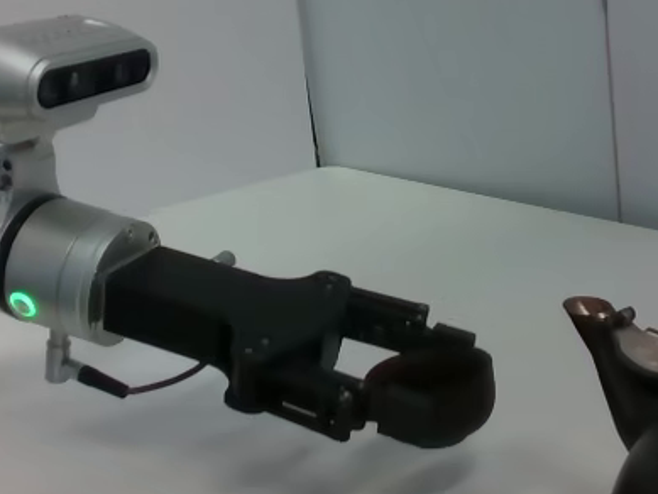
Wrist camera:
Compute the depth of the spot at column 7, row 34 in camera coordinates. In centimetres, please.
about 41.5 cm
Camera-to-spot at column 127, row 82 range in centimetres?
about 44.8 cm
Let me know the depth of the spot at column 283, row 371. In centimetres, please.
about 38.7 cm
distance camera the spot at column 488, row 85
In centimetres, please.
about 83.8 cm
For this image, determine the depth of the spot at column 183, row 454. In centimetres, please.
about 48.8 cm
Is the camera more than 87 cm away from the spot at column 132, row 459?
no
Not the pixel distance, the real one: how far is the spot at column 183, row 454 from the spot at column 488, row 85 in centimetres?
about 46.3 cm
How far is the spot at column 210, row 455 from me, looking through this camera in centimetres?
about 48.3 cm
